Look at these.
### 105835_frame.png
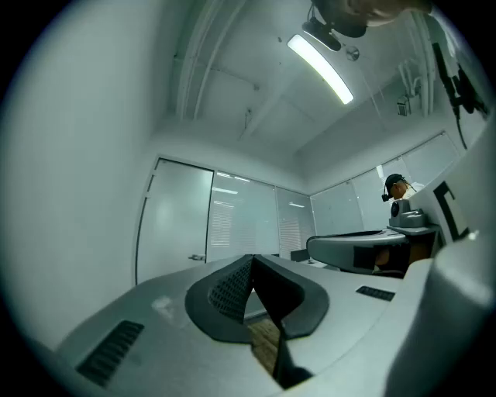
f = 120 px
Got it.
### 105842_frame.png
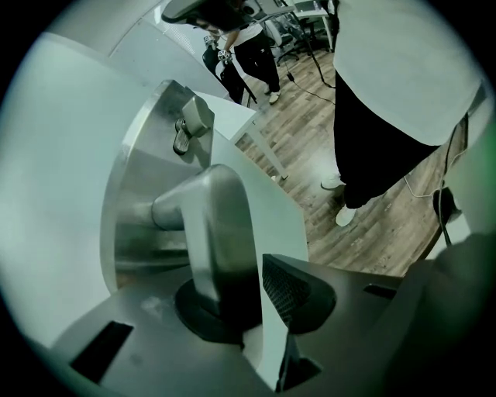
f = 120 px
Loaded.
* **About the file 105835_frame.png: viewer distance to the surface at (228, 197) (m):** 1.9
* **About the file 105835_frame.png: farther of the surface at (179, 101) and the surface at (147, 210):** surface at (179, 101)
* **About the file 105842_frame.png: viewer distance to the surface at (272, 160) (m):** 0.8
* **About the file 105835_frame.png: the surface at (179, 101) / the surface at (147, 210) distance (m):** 1.8
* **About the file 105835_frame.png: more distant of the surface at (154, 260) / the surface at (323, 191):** surface at (323, 191)
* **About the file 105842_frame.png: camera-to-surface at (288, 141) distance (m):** 1.1
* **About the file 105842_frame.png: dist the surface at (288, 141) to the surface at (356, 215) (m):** 0.9
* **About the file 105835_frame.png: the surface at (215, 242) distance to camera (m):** 1.6
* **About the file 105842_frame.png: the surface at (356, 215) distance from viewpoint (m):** 0.7
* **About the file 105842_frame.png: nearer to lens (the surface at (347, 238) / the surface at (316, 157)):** surface at (347, 238)
